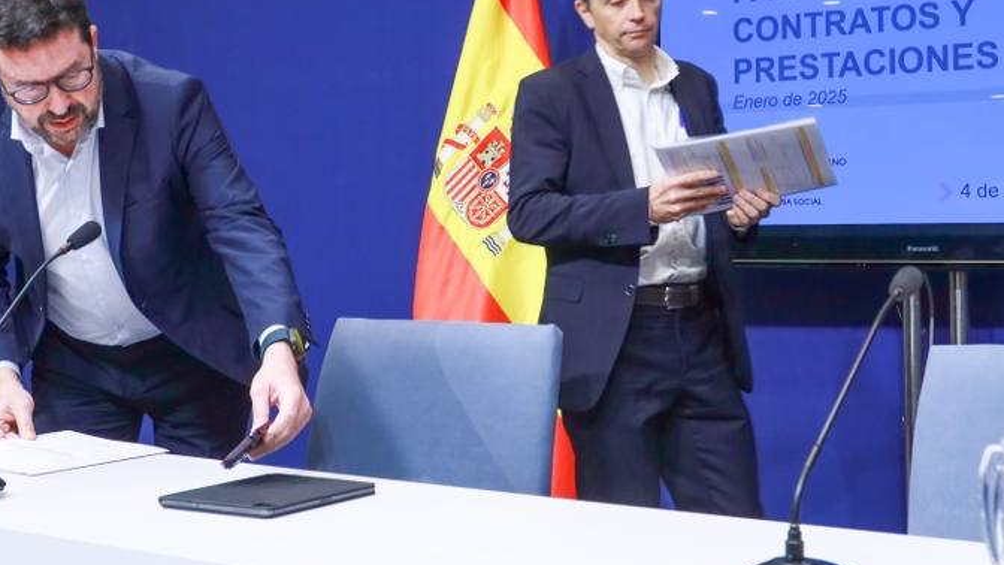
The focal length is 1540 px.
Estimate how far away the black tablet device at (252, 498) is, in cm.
181.9
